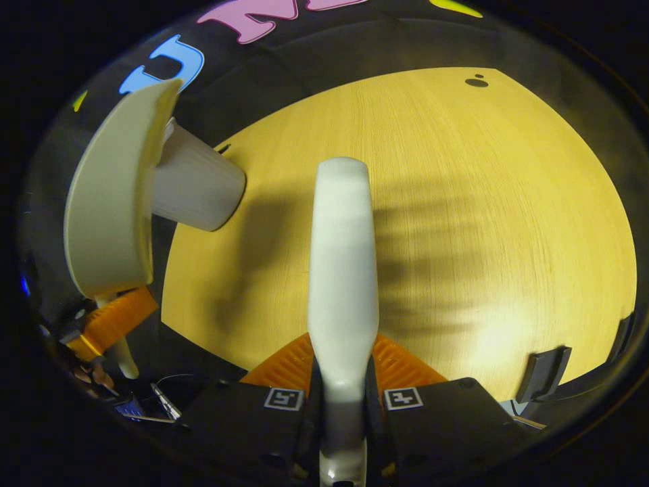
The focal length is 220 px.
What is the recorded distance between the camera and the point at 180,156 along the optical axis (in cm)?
30.0

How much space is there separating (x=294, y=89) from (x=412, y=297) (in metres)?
0.678

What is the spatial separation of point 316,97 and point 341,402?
2.275 ft

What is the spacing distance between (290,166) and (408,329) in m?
0.367

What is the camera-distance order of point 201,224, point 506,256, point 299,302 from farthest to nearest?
point 201,224
point 299,302
point 506,256

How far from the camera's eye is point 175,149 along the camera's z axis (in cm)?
28.5

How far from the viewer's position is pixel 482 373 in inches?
5.59

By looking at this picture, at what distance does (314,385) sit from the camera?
0.078 m

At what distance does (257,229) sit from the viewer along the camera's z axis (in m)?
0.378

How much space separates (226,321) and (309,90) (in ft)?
2.323

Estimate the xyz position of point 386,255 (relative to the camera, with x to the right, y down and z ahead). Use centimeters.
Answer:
(7.3, 1.6, 24.6)

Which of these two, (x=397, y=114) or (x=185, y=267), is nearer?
(x=397, y=114)

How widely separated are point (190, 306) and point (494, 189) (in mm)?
651

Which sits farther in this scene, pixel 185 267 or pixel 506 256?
pixel 185 267

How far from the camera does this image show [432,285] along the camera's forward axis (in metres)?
0.208

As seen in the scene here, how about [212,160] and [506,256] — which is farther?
[212,160]

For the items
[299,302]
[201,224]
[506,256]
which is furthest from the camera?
[201,224]

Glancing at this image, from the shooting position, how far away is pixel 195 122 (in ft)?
1.876

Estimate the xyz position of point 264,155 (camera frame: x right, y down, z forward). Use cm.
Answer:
(-14.5, -23.9, 46.5)

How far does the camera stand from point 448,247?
0.210 m

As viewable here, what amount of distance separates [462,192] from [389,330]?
205 millimetres

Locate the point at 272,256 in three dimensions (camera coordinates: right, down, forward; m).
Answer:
(-0.084, 0.024, 0.339)

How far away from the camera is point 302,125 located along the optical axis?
44.3 centimetres
